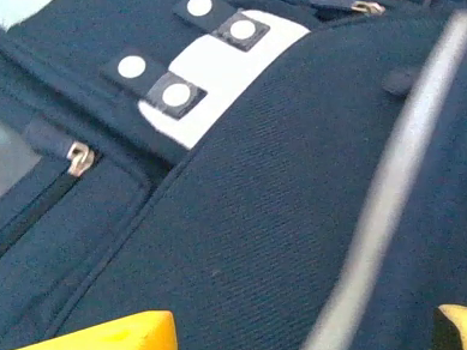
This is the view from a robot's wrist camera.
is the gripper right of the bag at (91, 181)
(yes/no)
Yes.
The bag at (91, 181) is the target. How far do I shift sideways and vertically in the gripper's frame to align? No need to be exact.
Left: 10 centimetres and down: 4 centimetres.
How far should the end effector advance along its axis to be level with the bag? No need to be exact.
Roughly 13 centimetres.
